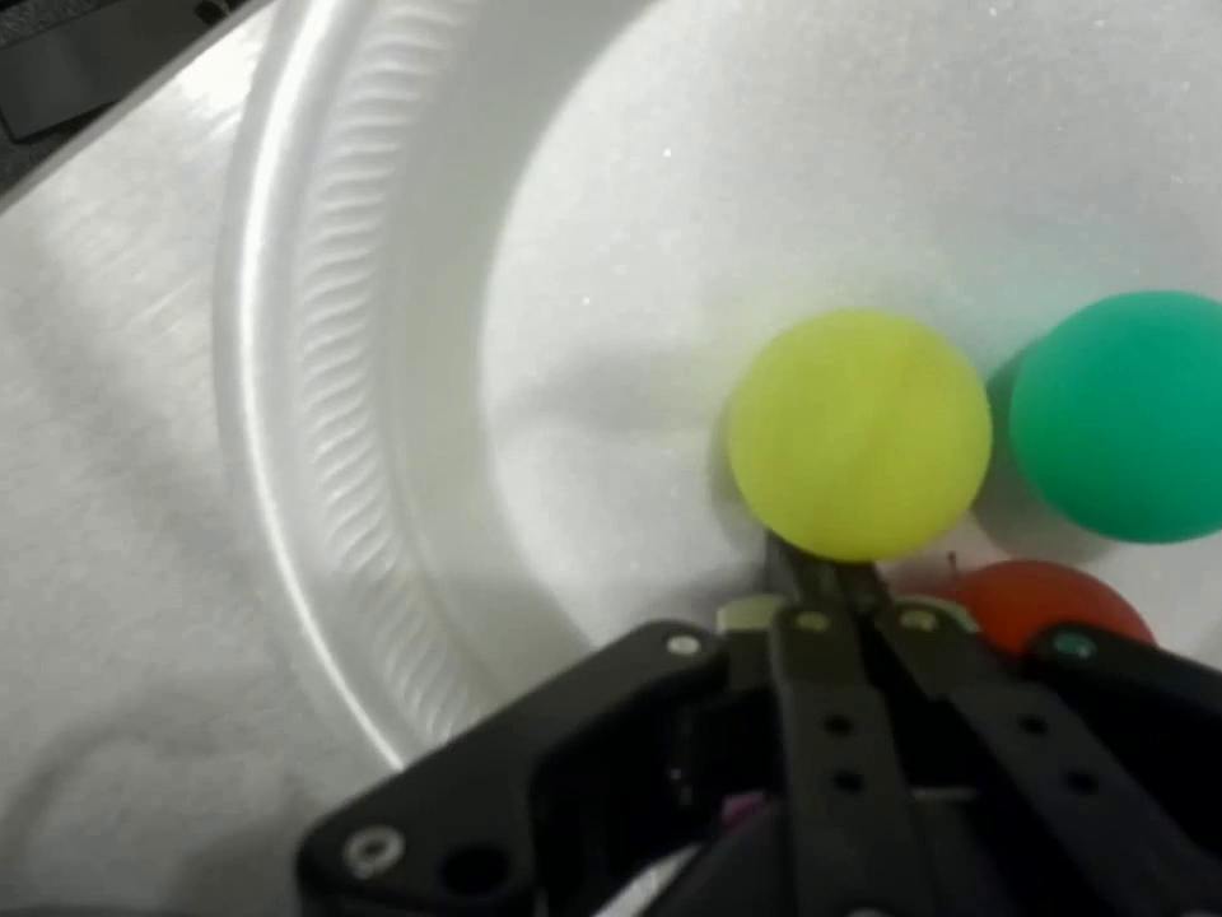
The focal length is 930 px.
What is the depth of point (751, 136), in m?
0.156
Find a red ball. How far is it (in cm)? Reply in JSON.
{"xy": [1022, 596], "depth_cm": 14.6}
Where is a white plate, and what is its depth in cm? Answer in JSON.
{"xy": [564, 186], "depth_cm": 15.5}
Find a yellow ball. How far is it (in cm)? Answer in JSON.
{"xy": [859, 415], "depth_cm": 14.1}
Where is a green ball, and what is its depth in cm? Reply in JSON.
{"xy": [1153, 399], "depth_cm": 13.6}
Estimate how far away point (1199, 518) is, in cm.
14.0
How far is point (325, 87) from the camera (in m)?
0.147
